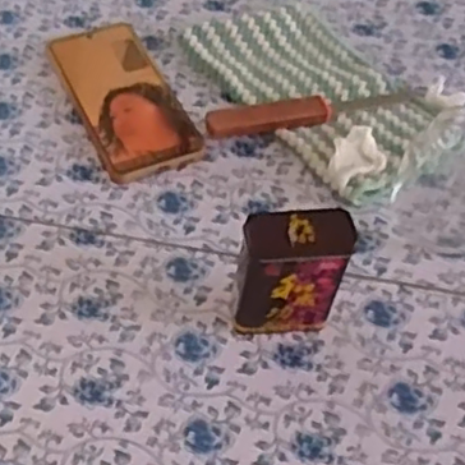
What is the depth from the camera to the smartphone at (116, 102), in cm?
65.6
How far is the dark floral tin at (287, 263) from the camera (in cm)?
49.7
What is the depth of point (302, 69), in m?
0.640
